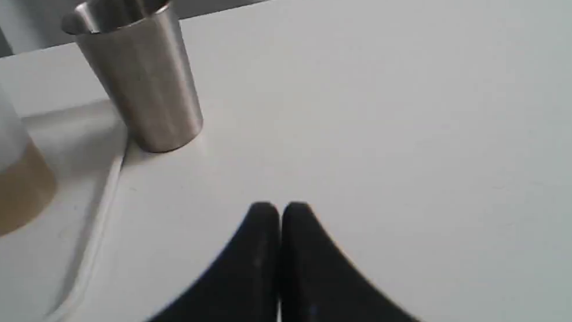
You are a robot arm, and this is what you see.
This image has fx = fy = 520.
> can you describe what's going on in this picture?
a dark two-fingered gripper points out over a mostly empty white surface. at the left there's a pale tray, a metal cup and part of a whitish object with a tan lower part.
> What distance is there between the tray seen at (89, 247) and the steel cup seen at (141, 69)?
The distance is about 5.2 in.
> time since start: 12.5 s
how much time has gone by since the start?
12.5 seconds have gone by since the start.
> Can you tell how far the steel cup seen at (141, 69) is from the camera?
Maybe 15.1 in.
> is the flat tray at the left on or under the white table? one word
on
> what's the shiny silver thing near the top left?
a metal cup
